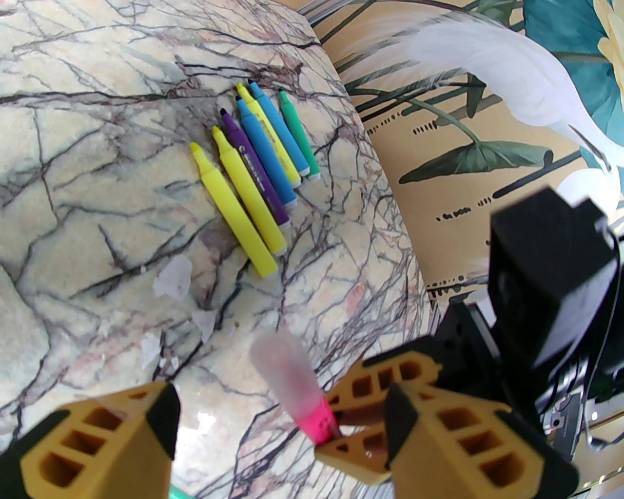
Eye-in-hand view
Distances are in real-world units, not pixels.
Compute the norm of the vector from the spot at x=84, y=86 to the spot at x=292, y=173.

212 mm

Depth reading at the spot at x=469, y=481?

39 mm

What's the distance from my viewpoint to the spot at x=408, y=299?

528 mm

